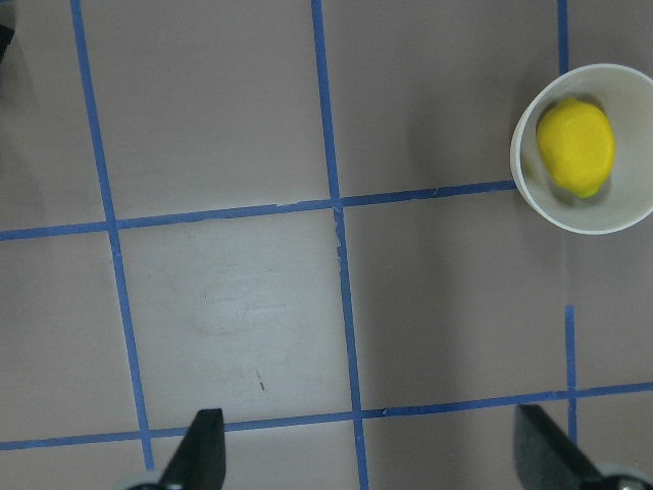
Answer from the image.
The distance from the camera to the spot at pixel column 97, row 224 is 496mm.
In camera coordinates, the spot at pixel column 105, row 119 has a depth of 481mm.
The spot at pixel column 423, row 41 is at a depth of 471mm.
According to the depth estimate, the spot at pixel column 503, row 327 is 515mm from the camera.
